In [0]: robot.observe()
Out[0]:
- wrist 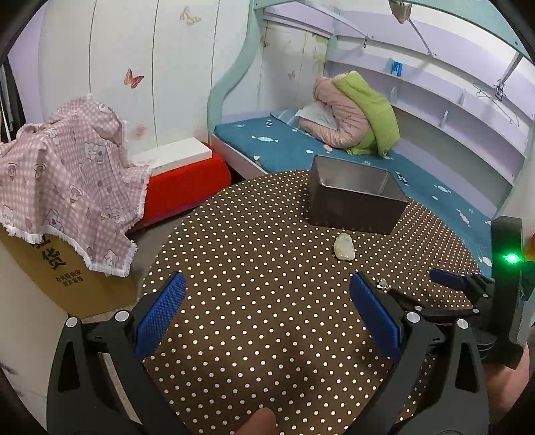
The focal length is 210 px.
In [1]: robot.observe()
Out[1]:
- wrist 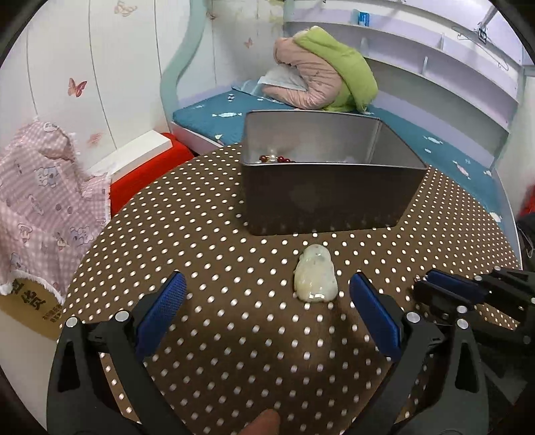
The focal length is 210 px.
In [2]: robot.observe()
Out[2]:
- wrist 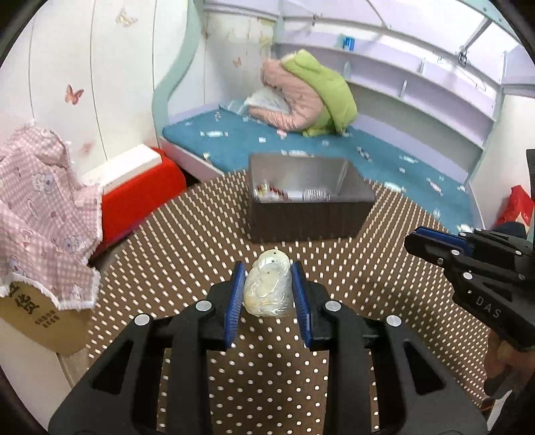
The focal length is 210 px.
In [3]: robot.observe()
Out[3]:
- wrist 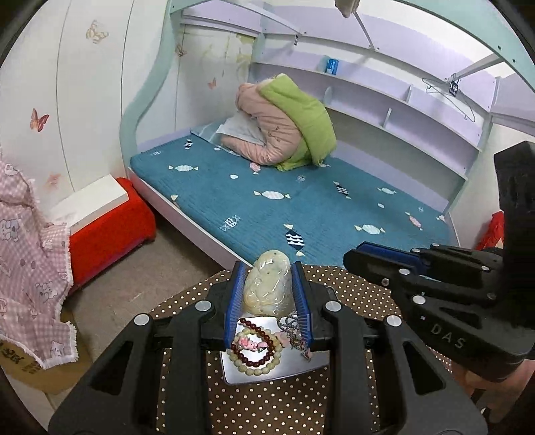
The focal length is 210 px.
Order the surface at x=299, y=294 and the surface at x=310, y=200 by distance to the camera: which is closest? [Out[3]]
surface at x=299, y=294
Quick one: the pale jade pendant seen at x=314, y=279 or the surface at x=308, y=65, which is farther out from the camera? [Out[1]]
surface at x=308, y=65
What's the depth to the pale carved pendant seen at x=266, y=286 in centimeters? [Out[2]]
11.5
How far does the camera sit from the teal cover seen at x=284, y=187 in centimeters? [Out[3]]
105.8
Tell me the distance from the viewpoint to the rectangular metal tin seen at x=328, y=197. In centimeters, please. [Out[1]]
14.0
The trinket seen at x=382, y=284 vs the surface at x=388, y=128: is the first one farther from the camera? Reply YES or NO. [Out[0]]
NO
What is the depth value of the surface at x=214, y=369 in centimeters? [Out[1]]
9.8
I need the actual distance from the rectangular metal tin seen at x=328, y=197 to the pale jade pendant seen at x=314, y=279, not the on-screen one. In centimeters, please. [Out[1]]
5.7
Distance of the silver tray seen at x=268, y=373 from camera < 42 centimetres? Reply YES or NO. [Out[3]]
YES
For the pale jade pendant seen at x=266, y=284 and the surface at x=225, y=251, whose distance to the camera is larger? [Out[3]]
surface at x=225, y=251
